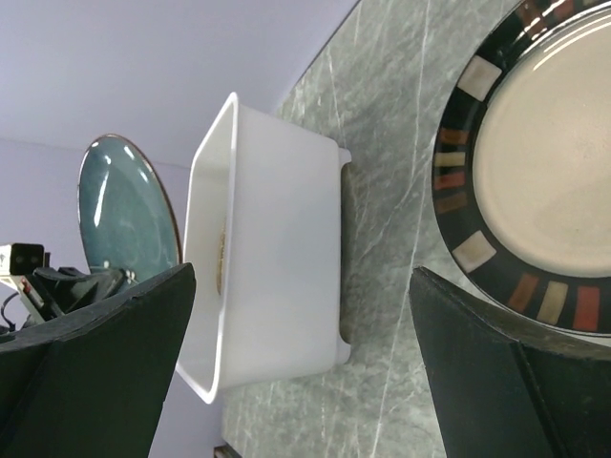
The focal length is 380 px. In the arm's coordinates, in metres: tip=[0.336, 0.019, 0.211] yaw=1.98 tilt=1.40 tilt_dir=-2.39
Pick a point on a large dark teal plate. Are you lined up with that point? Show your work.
Large dark teal plate: pixel (126, 215)
Spot straight below the gripper: (559, 298)
Error right in the image ≈ -0.284 m
Error up in the image ≈ 0.105 m
Image right, in the arm's axes = (cos(yaw), sin(yaw)) = (cos(1.98), sin(1.98)) = (-0.398, 0.917)
Image up, in the arm's axes = (-sin(yaw), cos(yaw)) = (-0.917, -0.398)
Move = error right * image right + error up * image up = -0.284 * (-0.398, 0.917) + 0.105 * (-0.917, -0.398) = (0.017, -0.302) m
Target = tip + move = (0.336, 0.019) + (0.017, -0.302) = (0.353, -0.283) m
Length of the move = sqrt(0.017^2 + (-0.302)^2) = 0.302 m
Lined up (within 0.02 m)? 0.302 >= 0.02, so no
